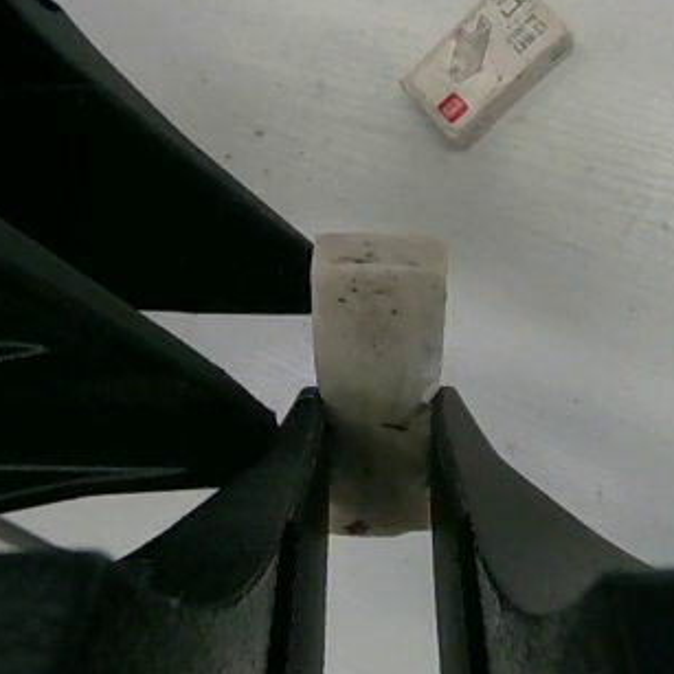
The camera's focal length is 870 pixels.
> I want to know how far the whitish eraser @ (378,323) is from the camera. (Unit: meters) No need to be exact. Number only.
0.13
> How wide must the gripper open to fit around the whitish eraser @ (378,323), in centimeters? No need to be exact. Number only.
2
